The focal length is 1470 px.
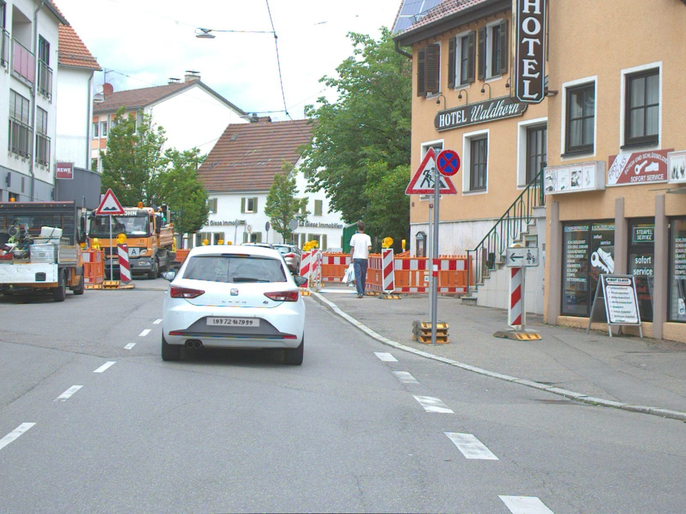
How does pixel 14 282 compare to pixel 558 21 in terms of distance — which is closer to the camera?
pixel 558 21

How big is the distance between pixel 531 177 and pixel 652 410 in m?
21.1

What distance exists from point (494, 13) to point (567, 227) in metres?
10.9

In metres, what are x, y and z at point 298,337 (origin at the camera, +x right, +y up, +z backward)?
(-0.51, -0.92, -16.97)

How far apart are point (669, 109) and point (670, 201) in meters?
1.57

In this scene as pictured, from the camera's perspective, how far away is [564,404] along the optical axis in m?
15.6

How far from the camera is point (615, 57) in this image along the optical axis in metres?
26.1

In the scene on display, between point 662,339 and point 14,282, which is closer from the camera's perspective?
point 662,339

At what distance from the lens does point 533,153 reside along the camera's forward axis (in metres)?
35.5

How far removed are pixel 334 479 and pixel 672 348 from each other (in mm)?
14652

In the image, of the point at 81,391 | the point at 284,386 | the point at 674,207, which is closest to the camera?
the point at 81,391

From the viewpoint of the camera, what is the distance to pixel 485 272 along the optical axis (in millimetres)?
37391

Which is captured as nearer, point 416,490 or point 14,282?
point 416,490

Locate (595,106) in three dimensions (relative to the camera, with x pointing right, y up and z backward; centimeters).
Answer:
(466, 276, -2723)

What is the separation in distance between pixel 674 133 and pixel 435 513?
16995mm

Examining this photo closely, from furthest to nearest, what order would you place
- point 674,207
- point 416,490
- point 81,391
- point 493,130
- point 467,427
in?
point 493,130
point 674,207
point 81,391
point 467,427
point 416,490

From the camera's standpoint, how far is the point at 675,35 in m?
24.3

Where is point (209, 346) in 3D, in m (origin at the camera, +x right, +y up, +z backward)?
(-1.54, -1.02, -16.90)

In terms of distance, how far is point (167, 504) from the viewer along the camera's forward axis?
27.5 feet

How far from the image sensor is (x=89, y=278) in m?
35.6

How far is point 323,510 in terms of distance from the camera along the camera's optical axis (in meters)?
8.30

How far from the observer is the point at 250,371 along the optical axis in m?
17.3

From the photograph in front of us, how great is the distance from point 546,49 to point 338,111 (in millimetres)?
27193
